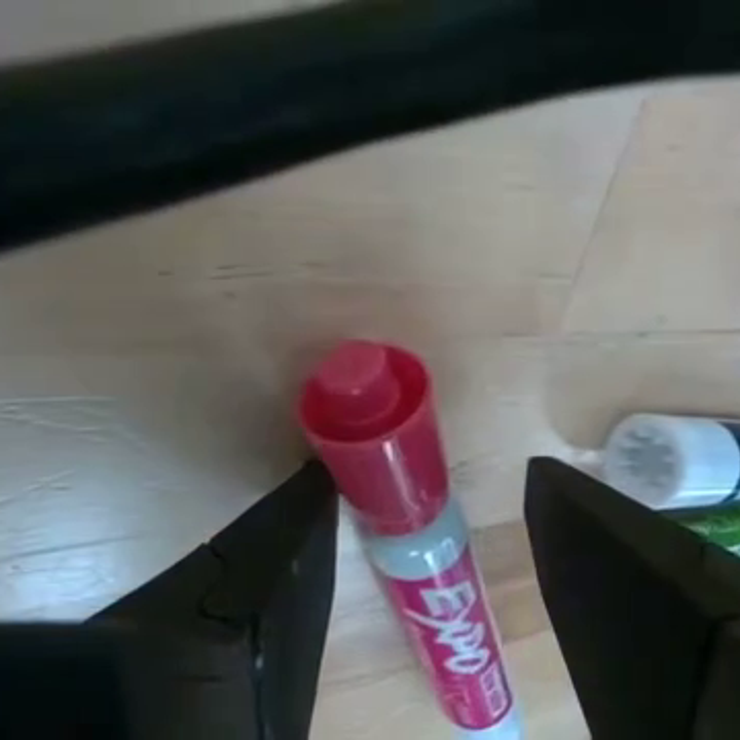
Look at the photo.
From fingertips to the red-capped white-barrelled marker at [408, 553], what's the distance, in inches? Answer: approximately 0.6 inches
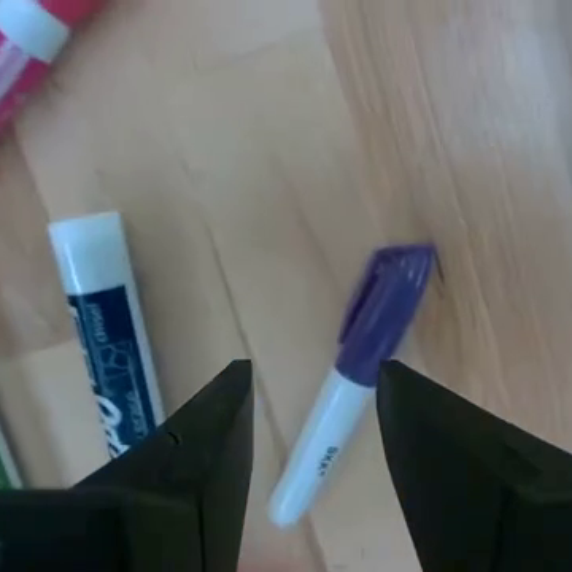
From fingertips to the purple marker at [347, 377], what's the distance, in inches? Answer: approximately 0.9 inches
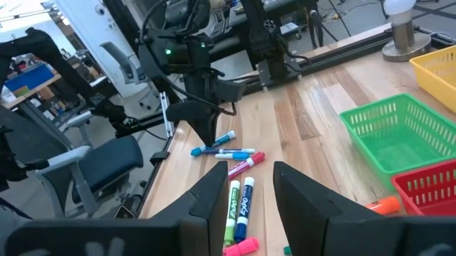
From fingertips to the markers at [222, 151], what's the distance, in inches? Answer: approximately 16.9 inches
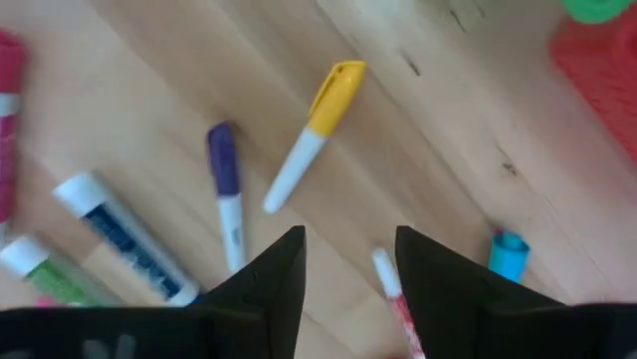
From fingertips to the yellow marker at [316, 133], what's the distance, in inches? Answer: approximately 2.5 inches
